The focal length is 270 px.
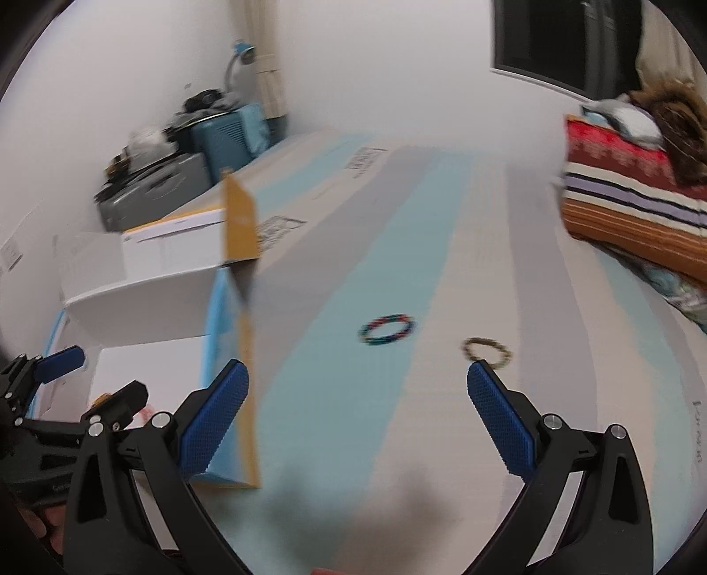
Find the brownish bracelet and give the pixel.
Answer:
[487, 353]

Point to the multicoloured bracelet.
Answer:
(388, 329)

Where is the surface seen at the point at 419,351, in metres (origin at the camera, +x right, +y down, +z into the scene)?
(0.077, 0.085, 0.350)

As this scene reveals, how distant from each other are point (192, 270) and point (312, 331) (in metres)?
0.183

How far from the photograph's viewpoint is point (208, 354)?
0.208 metres

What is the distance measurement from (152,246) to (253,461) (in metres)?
0.492

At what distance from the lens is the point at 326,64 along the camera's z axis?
0.926m

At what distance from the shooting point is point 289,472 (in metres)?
0.234

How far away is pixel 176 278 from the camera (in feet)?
0.933

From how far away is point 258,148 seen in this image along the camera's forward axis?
109.2 centimetres

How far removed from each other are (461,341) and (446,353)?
0.034 meters

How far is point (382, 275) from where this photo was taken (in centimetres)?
47.5

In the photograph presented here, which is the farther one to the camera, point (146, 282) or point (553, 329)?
point (553, 329)

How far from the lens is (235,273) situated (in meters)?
0.477

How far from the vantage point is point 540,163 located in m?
0.882

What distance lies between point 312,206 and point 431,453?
0.636 m

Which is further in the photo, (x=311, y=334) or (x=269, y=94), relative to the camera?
(x=269, y=94)

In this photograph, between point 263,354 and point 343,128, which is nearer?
point 263,354

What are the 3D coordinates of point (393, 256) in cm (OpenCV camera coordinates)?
(6.2, -6.0, 52.0)
